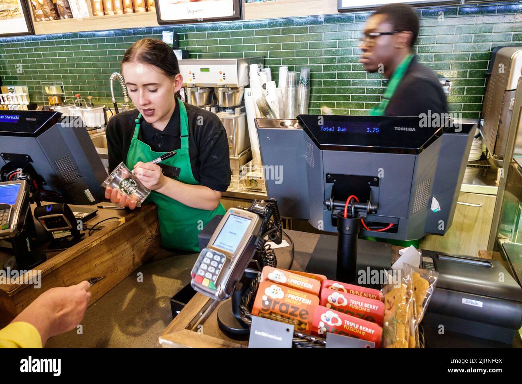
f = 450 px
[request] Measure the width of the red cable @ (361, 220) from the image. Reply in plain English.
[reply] roughly 0.7 centimeters
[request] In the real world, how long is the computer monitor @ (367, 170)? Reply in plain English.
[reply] It's 38.5 centimeters long.
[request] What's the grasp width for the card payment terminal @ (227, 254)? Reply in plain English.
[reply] 7.2 centimeters or so.
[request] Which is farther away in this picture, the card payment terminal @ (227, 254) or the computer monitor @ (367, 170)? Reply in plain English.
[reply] The computer monitor, I'd say.
